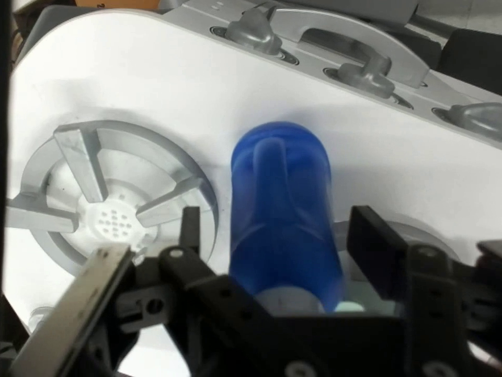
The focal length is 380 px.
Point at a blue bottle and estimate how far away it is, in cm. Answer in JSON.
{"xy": [284, 258], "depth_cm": 13.0}
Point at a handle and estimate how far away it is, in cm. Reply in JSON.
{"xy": [291, 21], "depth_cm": 28.2}
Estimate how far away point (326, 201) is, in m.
0.163
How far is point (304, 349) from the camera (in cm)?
7.4
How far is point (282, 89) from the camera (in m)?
0.195
